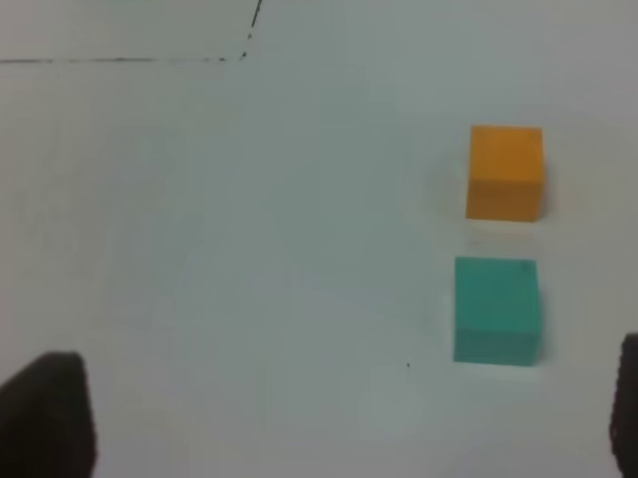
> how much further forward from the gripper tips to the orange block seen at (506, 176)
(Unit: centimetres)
27.6 centimetres
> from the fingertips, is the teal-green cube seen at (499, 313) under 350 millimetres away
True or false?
True
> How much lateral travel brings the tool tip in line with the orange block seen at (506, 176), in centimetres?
Right 10.9 centimetres
